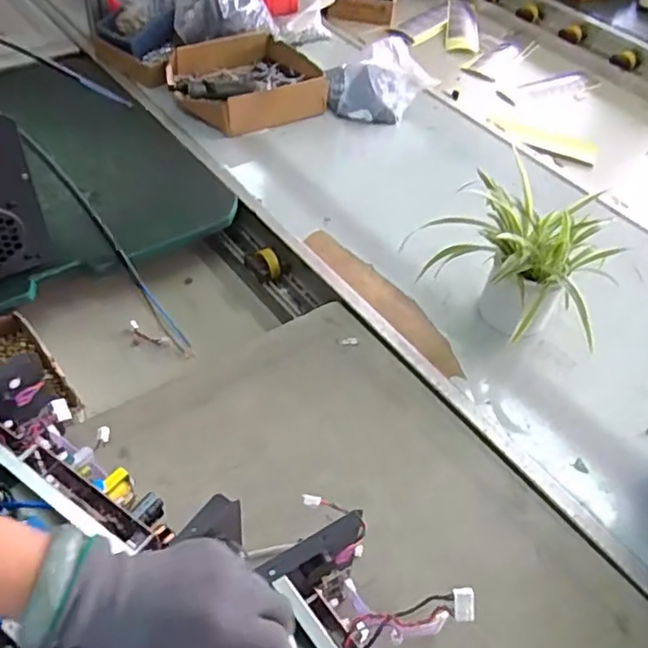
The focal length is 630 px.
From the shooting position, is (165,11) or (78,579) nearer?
(78,579)

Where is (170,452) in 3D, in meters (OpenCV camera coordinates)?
(-0.170, 0.143, 0.687)

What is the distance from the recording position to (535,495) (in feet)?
2.26

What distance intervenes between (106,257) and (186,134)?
1.195ft

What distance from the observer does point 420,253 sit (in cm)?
90.6

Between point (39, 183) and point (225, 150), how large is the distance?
1.107ft

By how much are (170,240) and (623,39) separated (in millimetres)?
1332

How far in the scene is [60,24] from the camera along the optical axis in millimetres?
1390

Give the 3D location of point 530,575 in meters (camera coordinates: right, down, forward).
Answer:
(0.205, 0.251, 0.624)

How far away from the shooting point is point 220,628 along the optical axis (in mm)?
351

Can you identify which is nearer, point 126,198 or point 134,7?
point 126,198

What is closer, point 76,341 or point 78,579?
point 78,579

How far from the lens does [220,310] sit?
38.27 inches

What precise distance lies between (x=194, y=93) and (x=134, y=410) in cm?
69.9

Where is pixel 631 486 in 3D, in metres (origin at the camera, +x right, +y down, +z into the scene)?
(0.341, 0.181, 0.704)

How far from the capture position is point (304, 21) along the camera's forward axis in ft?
4.55

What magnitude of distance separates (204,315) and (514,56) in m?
1.16

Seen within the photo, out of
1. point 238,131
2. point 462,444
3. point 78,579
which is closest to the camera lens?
point 78,579

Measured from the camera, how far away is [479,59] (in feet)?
5.36

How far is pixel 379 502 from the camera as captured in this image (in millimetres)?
667

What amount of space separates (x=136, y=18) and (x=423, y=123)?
0.61m

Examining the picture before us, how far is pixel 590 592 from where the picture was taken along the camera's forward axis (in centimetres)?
62.0

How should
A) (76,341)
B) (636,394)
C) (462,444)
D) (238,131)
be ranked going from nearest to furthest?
(462,444) < (636,394) < (76,341) < (238,131)
